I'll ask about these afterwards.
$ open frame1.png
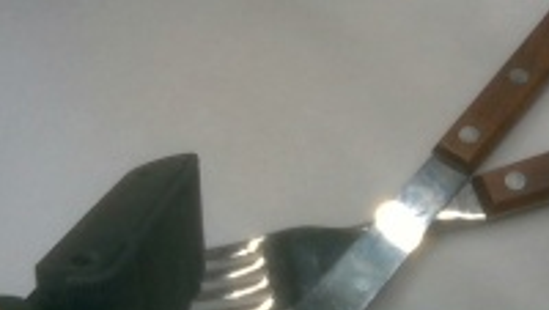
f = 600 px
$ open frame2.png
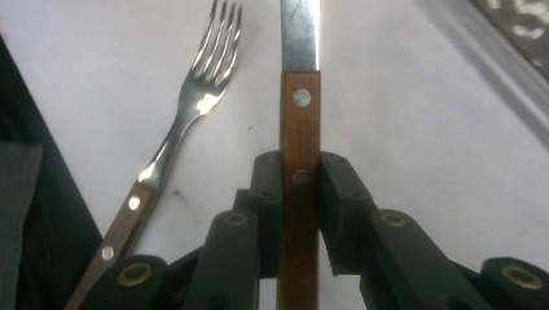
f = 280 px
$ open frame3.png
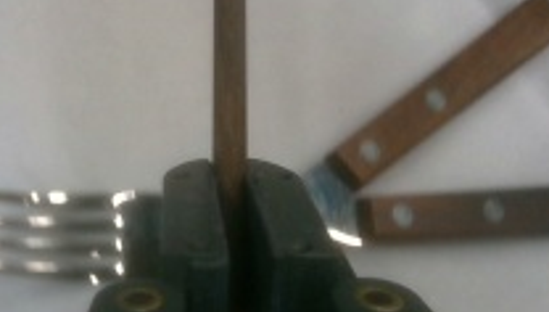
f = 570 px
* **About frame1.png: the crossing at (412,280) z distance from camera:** 0.167 m.
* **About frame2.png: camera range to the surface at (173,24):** 0.167 m.
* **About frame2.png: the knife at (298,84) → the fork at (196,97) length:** 0.085 m.
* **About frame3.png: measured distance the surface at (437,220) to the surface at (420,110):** 0.033 m.
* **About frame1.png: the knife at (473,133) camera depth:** 0.175 m.
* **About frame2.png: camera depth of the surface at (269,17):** 0.165 m.
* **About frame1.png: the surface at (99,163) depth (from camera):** 0.211 m.
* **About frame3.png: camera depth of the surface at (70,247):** 0.147 m.
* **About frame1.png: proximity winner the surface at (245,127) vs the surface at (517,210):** The surface at (517,210).
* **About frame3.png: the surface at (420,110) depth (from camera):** 0.177 m.
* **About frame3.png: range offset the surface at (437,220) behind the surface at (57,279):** 0.023 m.
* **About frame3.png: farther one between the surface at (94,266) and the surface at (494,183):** The surface at (494,183).
